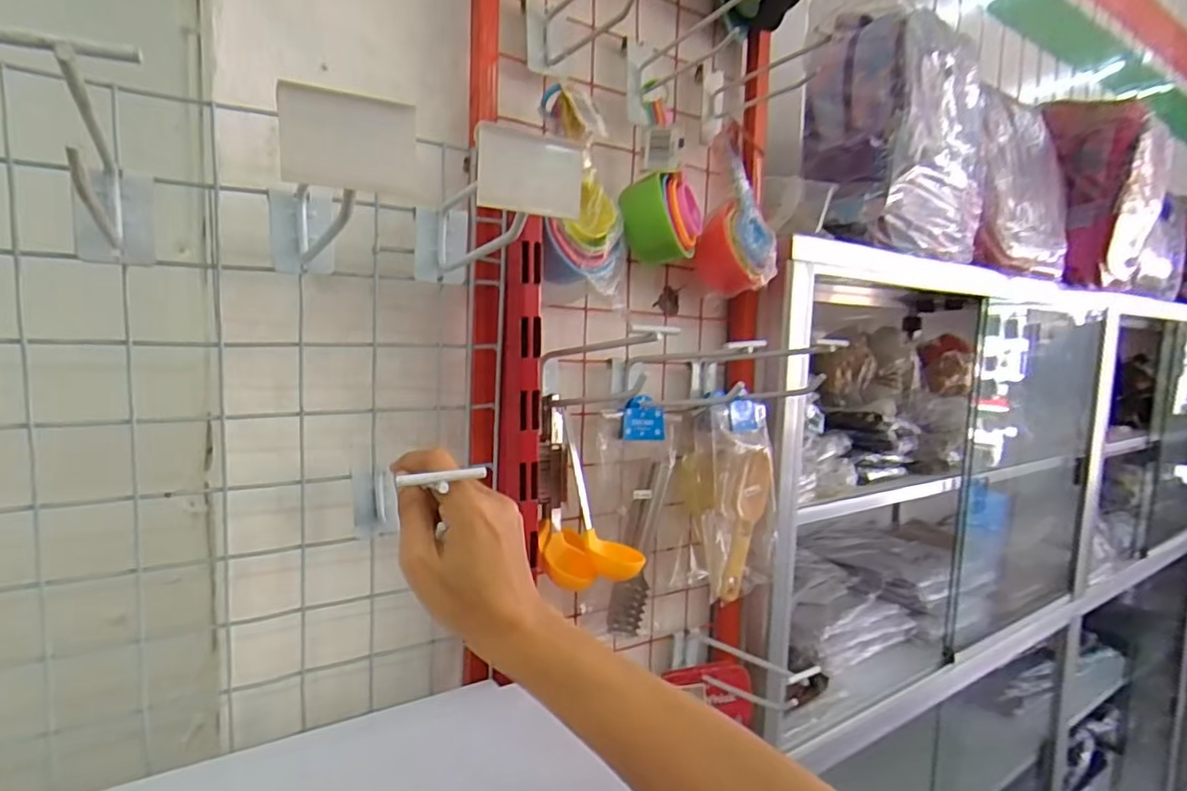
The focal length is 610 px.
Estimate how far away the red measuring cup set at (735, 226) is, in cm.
63.7
